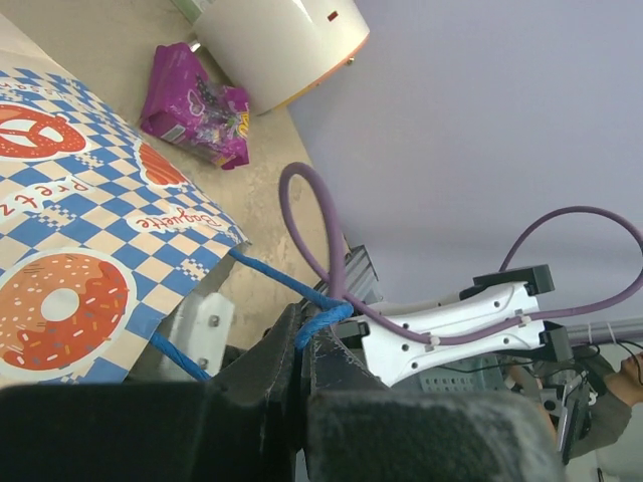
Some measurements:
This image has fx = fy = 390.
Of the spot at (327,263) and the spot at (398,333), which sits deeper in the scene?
spot at (327,263)
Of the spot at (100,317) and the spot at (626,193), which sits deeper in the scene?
spot at (626,193)
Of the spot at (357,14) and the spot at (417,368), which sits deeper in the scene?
spot at (357,14)
